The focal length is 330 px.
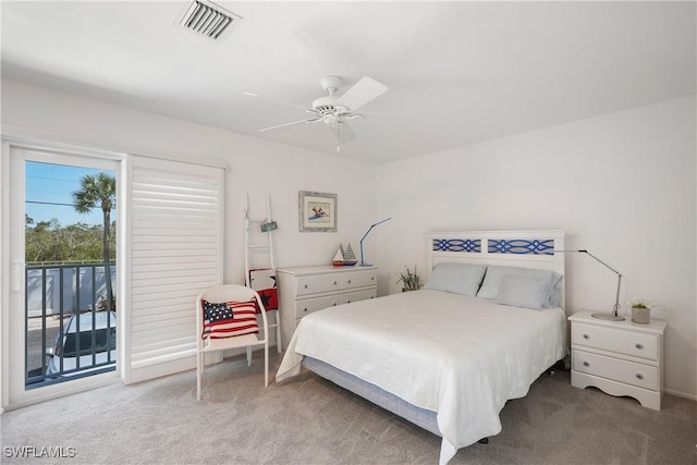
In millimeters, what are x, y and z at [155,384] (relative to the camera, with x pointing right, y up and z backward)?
(-1703, -1343, -2936)

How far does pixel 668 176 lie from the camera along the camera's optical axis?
2811 mm

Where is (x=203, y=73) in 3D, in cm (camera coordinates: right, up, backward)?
(-102, 112, -234)

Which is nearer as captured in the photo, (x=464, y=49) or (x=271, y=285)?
(x=464, y=49)

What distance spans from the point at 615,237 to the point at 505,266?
38.6 inches

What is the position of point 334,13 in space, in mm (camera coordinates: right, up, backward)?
(-69, 1117, -1700)

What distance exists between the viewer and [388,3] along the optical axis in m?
1.63

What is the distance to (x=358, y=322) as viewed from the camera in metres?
2.55

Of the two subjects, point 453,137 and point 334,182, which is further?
point 334,182

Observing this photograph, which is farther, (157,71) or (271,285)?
(271,285)

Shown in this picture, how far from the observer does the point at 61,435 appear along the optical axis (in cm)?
219

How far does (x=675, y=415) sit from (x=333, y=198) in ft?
12.6

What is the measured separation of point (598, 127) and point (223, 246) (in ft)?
12.8

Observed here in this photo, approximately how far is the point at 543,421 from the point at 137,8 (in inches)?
138

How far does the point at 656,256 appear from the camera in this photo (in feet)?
9.35

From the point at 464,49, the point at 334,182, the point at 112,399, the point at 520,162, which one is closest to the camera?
the point at 464,49

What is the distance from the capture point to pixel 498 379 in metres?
2.02

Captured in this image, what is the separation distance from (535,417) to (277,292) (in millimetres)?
2681

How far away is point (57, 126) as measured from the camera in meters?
2.63

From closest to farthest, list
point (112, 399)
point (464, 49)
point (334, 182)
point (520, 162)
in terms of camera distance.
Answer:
point (464, 49), point (112, 399), point (520, 162), point (334, 182)

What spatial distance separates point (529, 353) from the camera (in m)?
2.38

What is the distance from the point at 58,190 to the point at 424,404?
3.31 m

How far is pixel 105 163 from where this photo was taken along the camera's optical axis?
9.84 feet
